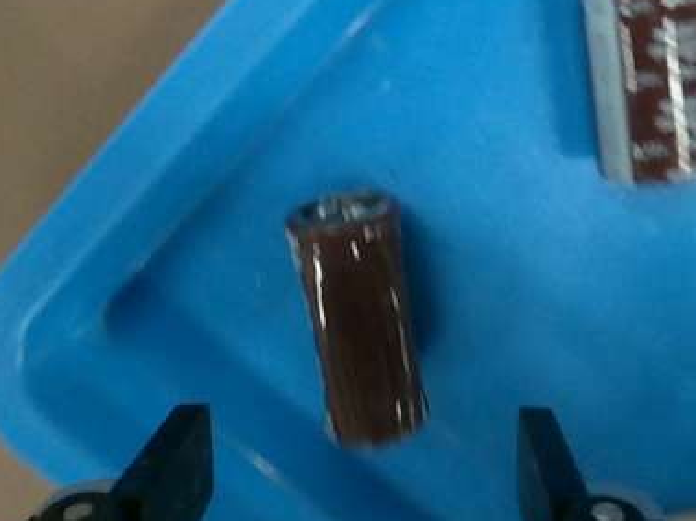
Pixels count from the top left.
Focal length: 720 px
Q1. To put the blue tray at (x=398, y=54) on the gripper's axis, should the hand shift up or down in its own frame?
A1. up

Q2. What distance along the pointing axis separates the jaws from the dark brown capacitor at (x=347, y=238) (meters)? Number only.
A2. 0.011

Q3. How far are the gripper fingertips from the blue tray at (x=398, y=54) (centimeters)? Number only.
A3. 10.0

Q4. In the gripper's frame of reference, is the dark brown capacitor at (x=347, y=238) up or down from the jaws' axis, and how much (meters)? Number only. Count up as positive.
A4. 0.050

